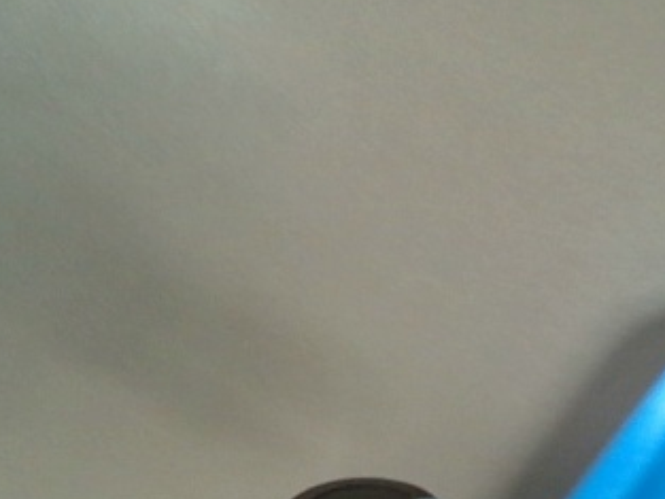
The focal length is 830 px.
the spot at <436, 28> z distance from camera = 11.1 inches
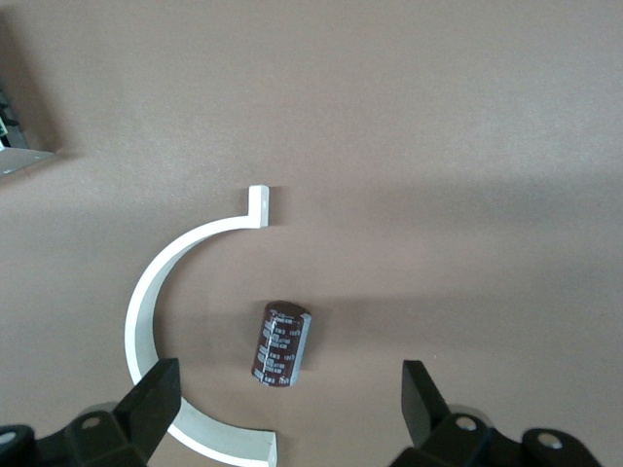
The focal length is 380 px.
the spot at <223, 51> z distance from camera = 9.1 inches
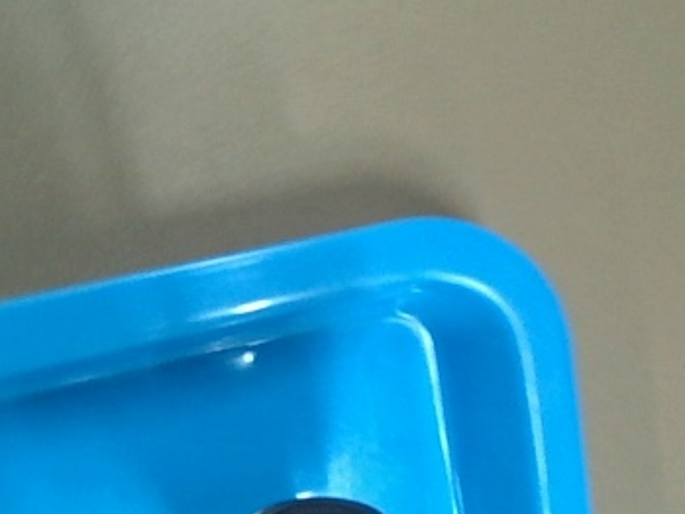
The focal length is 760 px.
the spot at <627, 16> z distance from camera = 8.2 inches
